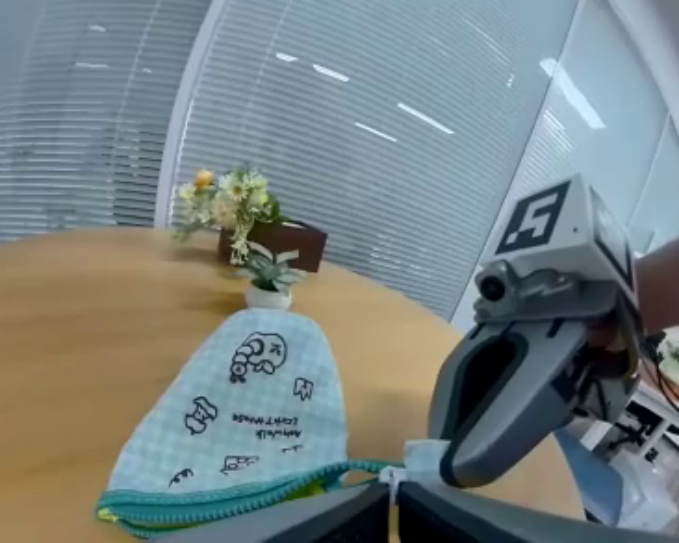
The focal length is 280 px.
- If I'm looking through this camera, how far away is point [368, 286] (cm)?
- It's about 72.3 cm away.
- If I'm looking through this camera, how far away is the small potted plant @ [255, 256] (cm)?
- It's about 38.0 cm away.
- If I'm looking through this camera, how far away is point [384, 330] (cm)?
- It's about 46.5 cm away.
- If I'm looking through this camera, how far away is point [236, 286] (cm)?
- It's about 47.5 cm away.
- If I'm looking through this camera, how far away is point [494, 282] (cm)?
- It's about 17.2 cm away.
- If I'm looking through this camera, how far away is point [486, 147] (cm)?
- It's about 97.2 cm away.
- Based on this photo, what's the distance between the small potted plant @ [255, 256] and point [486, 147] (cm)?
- Straight line: 99.1 cm.
